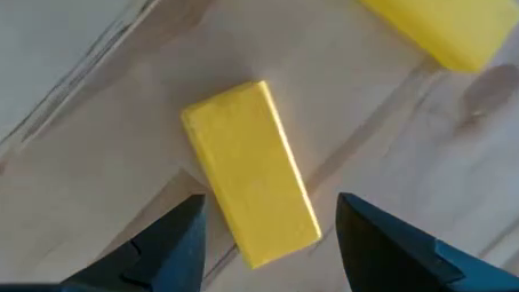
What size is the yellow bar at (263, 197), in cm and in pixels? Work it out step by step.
Actual span ≈ 6.1 cm
Edges: (220, 94), (288, 254)
Span in the image = √((288 - 220)² + (254 - 94)²) = 174 px
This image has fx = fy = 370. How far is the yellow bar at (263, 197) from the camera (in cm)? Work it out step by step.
Distance from the camera = focal length × actual span / span in the image = 370 × 6.1 / 174 = 13.0 cm
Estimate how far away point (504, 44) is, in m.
0.141
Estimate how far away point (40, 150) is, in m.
0.129
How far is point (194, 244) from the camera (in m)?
0.086
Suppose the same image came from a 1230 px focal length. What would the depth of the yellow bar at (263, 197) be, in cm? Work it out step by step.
Distance from the camera = focal length × actual span / span in the image = 1230 × 6.1 / 174 = 43.1 cm
